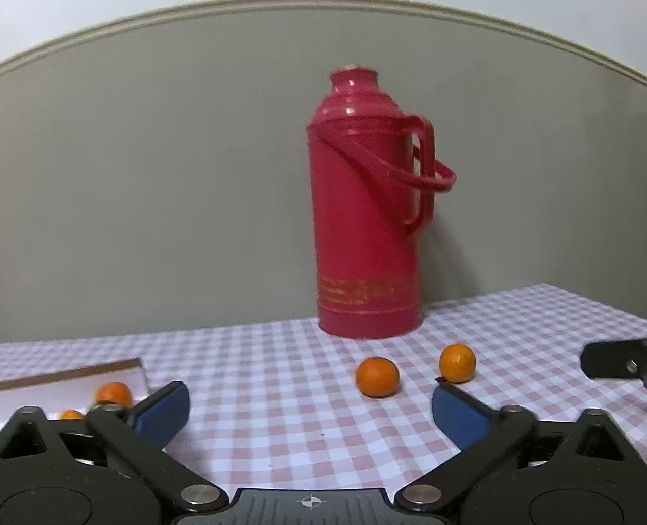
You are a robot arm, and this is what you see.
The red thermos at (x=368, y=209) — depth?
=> 0.462 m or so.
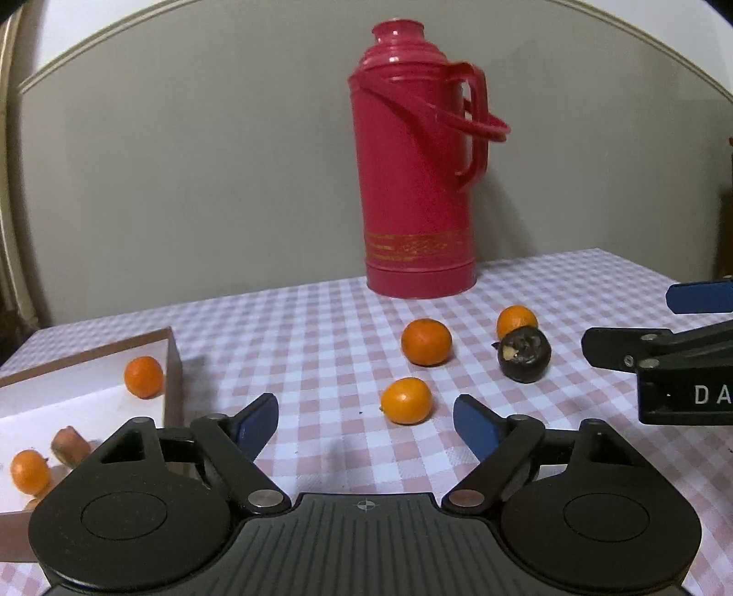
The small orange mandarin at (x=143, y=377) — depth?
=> 0.249 m or so.
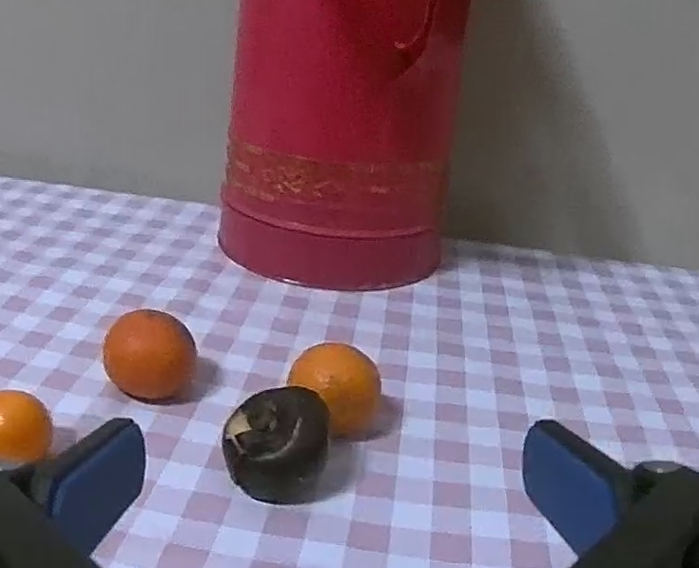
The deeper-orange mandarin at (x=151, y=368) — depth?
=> 0.290 m or so.
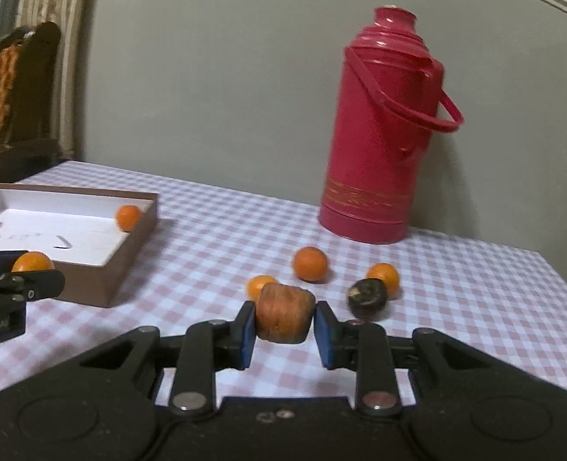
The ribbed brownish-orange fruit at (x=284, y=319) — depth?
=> 0.131 m or so.
